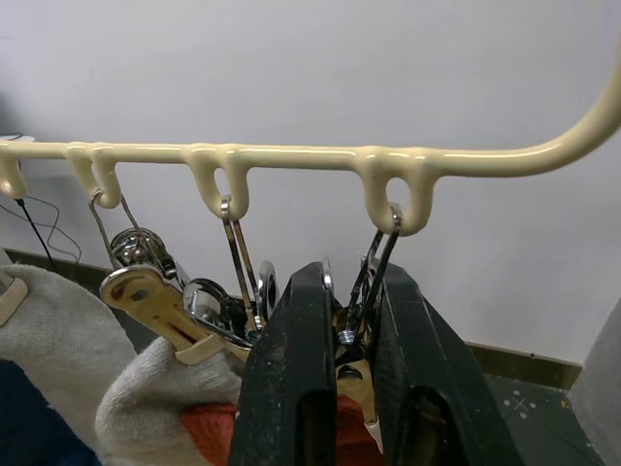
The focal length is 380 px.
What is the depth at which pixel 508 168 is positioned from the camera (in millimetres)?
69

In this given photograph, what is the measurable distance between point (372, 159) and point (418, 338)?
35mm

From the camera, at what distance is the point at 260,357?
6.6cm

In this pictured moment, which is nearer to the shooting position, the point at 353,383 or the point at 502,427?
the point at 502,427

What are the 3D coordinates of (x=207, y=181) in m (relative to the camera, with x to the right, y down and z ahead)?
(-0.025, -0.012, 0.090)

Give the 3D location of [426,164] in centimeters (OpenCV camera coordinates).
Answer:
(2.2, -1.3, 7.3)

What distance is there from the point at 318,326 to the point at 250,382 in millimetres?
15

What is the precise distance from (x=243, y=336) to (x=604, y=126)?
91 millimetres

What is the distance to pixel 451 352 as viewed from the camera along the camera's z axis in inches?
2.60

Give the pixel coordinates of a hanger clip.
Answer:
(362, 319)

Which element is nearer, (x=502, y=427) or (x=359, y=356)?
(x=502, y=427)

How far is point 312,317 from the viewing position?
71 millimetres

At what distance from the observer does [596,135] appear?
0.07 metres

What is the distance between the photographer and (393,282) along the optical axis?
0.260 feet

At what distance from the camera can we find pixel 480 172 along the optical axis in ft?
0.23

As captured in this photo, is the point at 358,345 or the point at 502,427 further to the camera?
the point at 358,345

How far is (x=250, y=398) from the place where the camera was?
2.39 inches

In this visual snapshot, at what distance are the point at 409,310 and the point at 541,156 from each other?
3.7 cm
